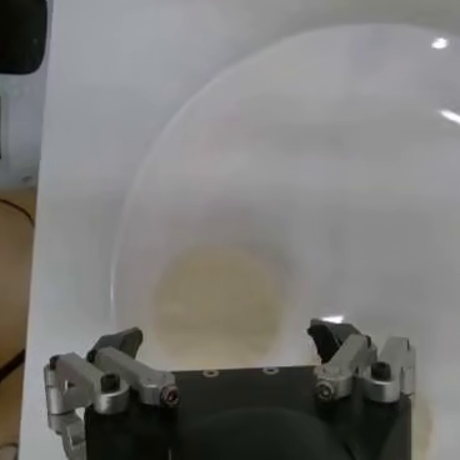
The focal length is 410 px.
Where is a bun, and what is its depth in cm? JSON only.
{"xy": [216, 294], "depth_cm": 26.6}
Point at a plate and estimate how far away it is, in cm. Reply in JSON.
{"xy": [453, 163], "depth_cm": 25.9}
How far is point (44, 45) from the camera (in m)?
0.820
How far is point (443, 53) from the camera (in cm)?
25.1
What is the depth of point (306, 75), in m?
0.253
